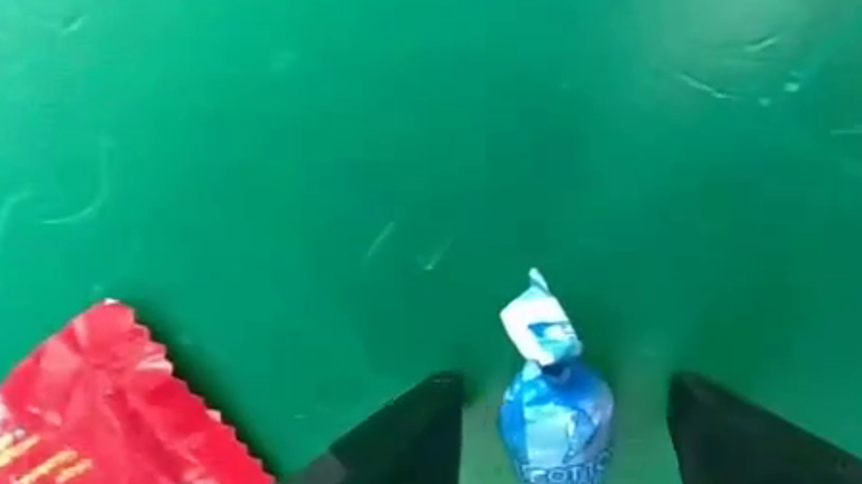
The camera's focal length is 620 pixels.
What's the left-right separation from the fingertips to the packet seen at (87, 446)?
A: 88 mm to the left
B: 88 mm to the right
A: 88 mm to the left
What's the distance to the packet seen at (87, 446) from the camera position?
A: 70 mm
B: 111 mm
B: 111 mm
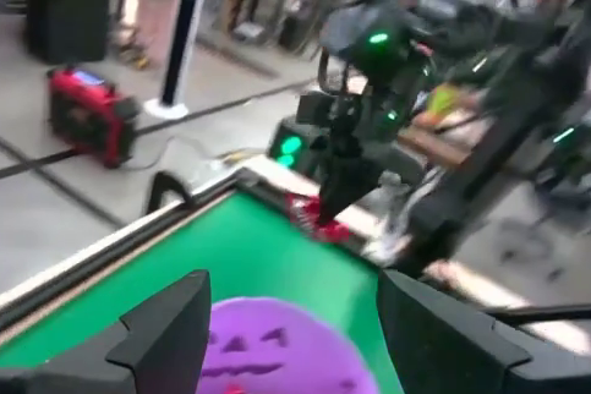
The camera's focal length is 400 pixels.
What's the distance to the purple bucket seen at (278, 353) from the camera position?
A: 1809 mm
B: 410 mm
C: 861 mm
B: 410 mm
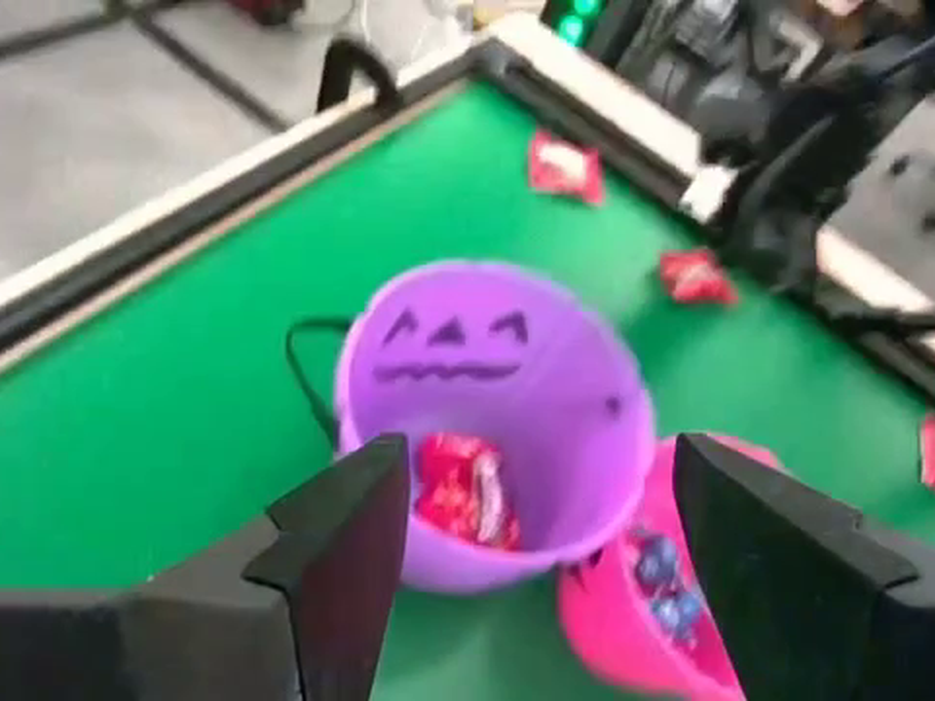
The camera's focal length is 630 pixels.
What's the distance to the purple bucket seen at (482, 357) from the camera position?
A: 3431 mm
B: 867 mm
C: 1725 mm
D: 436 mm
D: 436 mm
